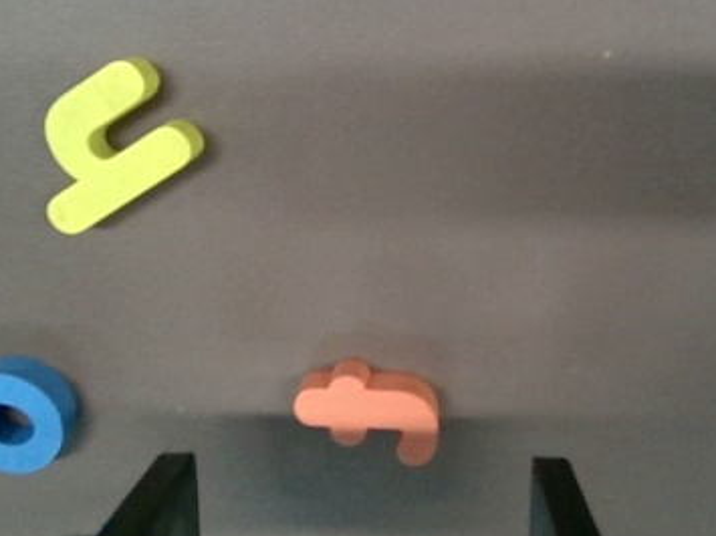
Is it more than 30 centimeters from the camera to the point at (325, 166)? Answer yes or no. no
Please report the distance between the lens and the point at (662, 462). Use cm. 17.1 centimeters
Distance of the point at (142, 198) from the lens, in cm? 16.3 centimeters
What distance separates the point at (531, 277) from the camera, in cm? 15.9 centimeters
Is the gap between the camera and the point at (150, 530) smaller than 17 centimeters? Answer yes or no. yes
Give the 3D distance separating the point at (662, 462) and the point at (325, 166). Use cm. 9.8 centimeters
